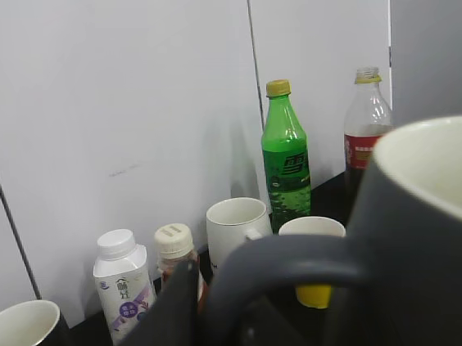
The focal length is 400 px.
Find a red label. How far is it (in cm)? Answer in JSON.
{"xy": [359, 146], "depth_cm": 61.1}
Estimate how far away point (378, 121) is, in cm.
58.2
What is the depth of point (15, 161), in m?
0.437
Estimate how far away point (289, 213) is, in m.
0.561
